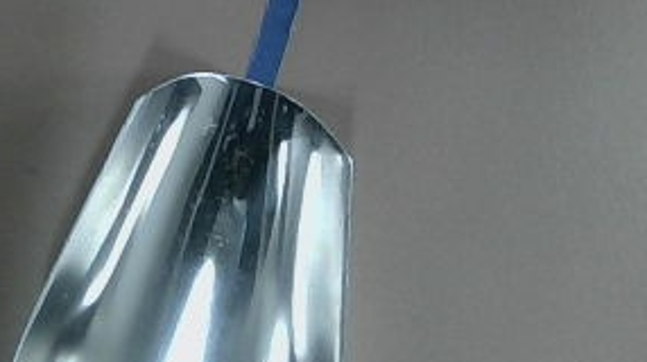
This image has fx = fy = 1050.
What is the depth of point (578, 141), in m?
0.34
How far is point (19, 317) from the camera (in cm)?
34.1
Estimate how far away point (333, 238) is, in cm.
32.9
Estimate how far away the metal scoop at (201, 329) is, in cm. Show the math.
Real size ~ 9.4 cm
Edge pixels: (36, 313), (339, 343)
Apparent size = sqrt((339 - 36)**2 + (343 - 313)**2) = 304 px
Depth = focal length * real size / apparent size = 1050 * 9.4 / 304 = 32.5 cm
